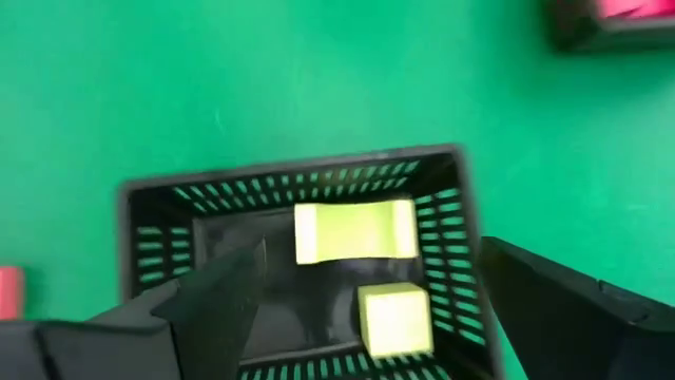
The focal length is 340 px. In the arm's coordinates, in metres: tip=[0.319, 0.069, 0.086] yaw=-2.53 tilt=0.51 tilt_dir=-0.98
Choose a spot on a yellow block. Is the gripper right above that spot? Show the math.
Yellow block: pixel (364, 230)
Where the gripper would land: (359, 248)
Offset right in the picture ≈ 0.002 m
Offset up in the picture ≈ 0.010 m
Picture right, in the arm's axes = (cos(yaw), sin(yaw)) = (cos(-2.53), sin(-2.53)) = (-0.819, -0.574)
Picture up, in the arm's axes = (-sin(yaw), cos(yaw)) = (0.574, -0.819)
Move = offset right × picture right + offset up × picture up = 0.002 × (-0.819, -0.574) + 0.010 × (0.574, -0.819) = (0.004, -0.009) m
Target = tip + move = (0.319, 0.069) + (0.004, -0.009) = (0.323, 0.060) m
Length of the move = √(0.004² + (-0.009)²) = 0.010 m
Lined up (within 0.02 m)? 0.010 < 0.02, so yes
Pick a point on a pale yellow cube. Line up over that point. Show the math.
Pale yellow cube: pixel (394, 315)
Where the gripper would land: (359, 248)
Offset right in the picture ≈ 0.014 m
Offset up in the picture ≈ -0.028 m
Picture right, in the arm's axes = (cos(yaw), sin(yaw)) = (cos(-2.53), sin(-2.53)) = (-0.819, -0.574)
Picture up, in the arm's axes = (-sin(yaw), cos(yaw)) = (0.574, -0.819)
Move = offset right × picture right + offset up × picture up = 0.014 × (-0.819, -0.574) + (-0.028) × (0.574, -0.819) = (-0.028, 0.015) m
Target = tip + move = (0.319, 0.069) + (-0.028, 0.015) = (0.291, 0.084) m
Length of the move = √((-0.028)² + 0.015²) = 0.032 m
Lined up already (within 0.02 m)? 0.032 ≥ 0.02, so no
